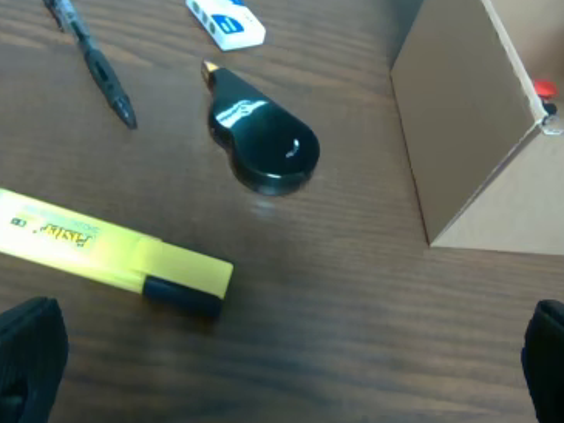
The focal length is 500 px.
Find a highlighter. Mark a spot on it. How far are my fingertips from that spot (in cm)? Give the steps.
Where the fingertips would meet: pixel (286, 328), depth ≈ 9.5 cm
Highlighter: pixel (25, 227), depth ≈ 20.7 cm
Forward = object depth - fingertip depth = 20.7 - 9.5 = 11.2 cm
Right of the fingertips ≈ -10.9 cm
Down from the fingertips ≈ -0.2 cm
Distance = √(forward² + right² + down²) = √(11.2² + (-10.9)² + (-0.2)²) = 15.6 cm
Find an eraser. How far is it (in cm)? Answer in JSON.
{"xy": [227, 19], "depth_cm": 31.9}
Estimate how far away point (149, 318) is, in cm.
20.8
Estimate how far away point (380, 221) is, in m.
0.266
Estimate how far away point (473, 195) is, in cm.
22.7
